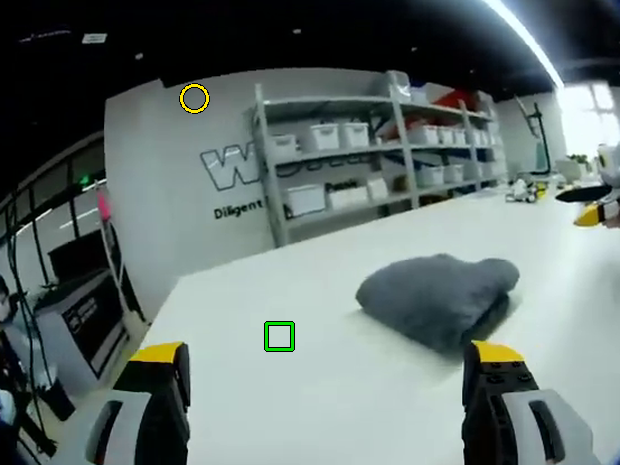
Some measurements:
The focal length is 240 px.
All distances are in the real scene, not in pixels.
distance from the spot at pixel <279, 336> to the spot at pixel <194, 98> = 2.8 metres.
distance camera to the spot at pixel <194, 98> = 2.2 metres.
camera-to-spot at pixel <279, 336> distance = 0.3 metres.
